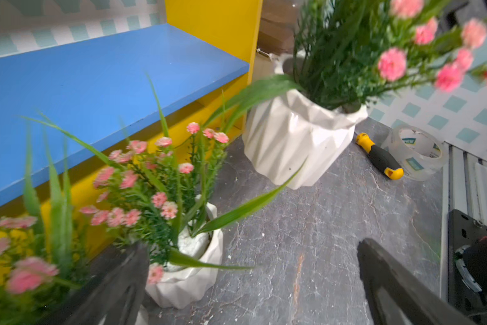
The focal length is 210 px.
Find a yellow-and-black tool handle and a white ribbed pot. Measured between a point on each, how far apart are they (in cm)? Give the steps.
Yellow-and-black tool handle: at (384, 162), depth ≈ 39.4 cm
White ribbed pot: at (293, 130), depth ≈ 16.4 cm
Difference across the image ≈ 22.4 cm
Depth difference = 39.4 - 16.4 = 23.0 cm
Distance = sqrt(difference across the image^2 + depth difference^2) = sqrt(22.4^2 + 23.0^2) = 32.1 cm
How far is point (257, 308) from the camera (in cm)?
23.1
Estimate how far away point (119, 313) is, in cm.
7.9
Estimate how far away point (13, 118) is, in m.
0.184
